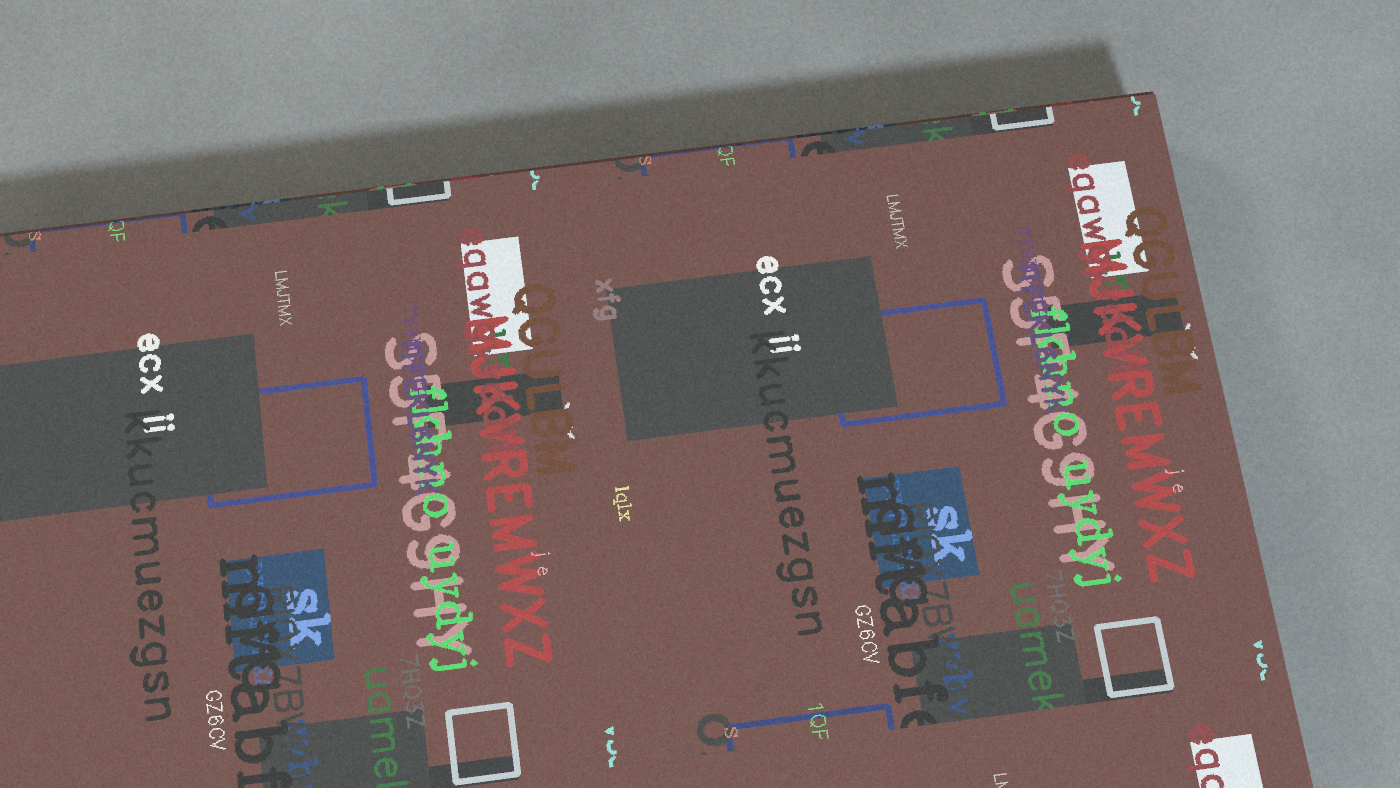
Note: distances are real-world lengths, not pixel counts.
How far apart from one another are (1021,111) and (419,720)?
4.74 inches

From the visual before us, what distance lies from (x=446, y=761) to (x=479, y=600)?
2.2cm

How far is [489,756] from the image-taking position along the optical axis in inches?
16.57

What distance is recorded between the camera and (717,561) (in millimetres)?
432

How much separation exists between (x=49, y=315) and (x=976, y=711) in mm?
136

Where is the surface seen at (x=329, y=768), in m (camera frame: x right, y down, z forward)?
(-0.047, 0.048, 0.420)

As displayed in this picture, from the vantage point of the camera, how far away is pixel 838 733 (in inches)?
16.61

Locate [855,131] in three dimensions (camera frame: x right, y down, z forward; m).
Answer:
(0.022, -0.036, 0.459)

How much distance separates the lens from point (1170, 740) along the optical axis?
0.421 meters

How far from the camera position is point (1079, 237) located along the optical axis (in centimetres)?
45.2

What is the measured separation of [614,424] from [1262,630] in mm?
89

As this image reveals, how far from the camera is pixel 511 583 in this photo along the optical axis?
43.1 centimetres

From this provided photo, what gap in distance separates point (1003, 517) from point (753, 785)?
49mm

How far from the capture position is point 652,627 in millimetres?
428

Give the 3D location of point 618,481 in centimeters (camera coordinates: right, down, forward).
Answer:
(-1.1, 1.2, 43.7)

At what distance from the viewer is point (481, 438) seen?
440 millimetres

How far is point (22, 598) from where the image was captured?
1.412 feet

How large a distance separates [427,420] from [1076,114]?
100mm

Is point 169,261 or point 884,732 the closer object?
point 884,732
